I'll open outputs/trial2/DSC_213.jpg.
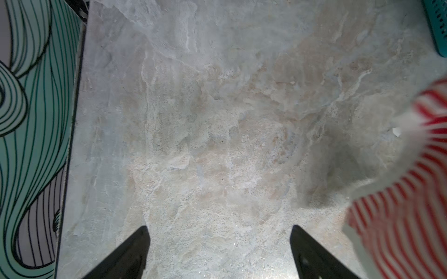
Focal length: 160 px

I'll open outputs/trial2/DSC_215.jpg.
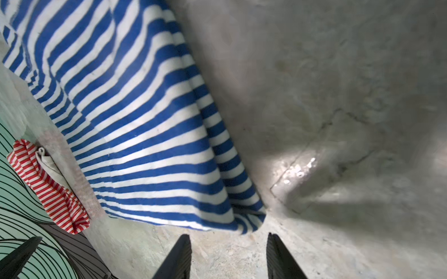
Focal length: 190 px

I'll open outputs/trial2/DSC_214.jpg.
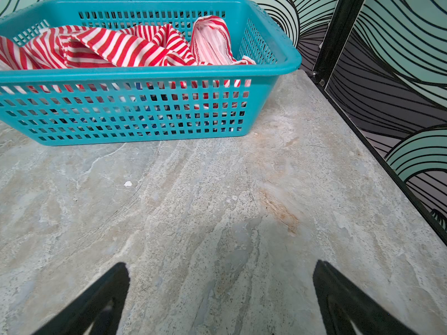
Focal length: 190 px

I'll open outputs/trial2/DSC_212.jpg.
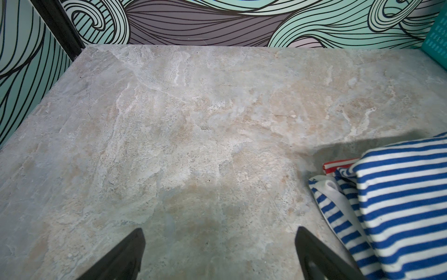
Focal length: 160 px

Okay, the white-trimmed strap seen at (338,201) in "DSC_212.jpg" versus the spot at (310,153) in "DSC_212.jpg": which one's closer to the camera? The white-trimmed strap seen at (338,201) in "DSC_212.jpg"
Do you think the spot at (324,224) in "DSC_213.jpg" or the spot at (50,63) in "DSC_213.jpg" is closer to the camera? The spot at (324,224) in "DSC_213.jpg"
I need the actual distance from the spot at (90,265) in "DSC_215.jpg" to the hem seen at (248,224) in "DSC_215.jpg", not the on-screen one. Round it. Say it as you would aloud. Sixty-eight centimetres
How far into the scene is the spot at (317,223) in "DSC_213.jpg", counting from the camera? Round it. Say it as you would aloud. Twenty-four centimetres
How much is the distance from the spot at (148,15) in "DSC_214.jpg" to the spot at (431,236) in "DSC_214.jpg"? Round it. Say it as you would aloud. Forty-seven centimetres
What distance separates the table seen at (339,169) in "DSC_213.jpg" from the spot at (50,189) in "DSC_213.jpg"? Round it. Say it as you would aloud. Forty-eight centimetres
